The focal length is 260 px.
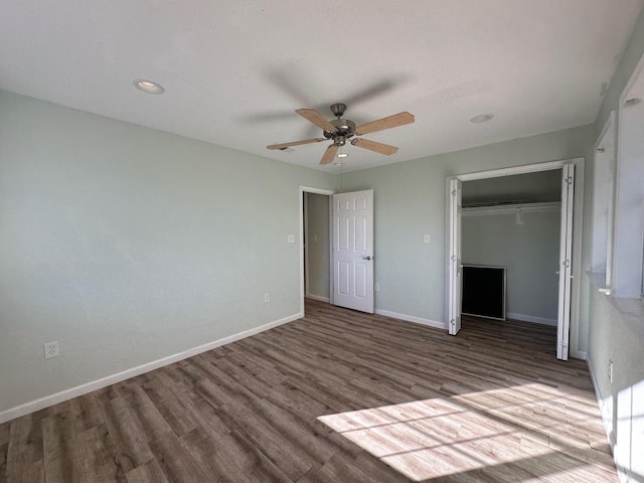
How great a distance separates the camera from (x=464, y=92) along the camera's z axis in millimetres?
2023

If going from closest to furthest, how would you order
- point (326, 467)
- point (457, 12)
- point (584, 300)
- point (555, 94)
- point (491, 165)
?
point (457, 12) < point (326, 467) < point (555, 94) < point (584, 300) < point (491, 165)

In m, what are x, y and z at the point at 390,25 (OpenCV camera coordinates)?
(0.36, -1.12, 1.37)

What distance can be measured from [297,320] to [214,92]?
126 inches

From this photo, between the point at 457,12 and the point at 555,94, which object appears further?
the point at 555,94

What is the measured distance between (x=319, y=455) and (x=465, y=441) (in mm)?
960

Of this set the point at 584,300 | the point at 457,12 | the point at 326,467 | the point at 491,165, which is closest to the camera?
the point at 457,12

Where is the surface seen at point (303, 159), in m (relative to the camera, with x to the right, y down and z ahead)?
(-0.27, -1.18, 3.80)

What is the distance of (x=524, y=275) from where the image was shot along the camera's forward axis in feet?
13.0

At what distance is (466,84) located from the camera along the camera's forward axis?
1914mm

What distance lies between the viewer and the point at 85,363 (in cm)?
229

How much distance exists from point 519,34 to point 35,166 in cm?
340

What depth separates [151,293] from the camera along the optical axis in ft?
8.77

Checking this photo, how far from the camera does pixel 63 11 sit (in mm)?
1260

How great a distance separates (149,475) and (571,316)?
3879 millimetres

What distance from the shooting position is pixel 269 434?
1.80 meters

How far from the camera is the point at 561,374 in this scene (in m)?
2.48

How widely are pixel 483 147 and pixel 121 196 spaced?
4.05 m

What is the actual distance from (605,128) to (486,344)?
241cm

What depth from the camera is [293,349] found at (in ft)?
10.2

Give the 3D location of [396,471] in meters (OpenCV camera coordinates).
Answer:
(0.43, 1.32, 1.51)
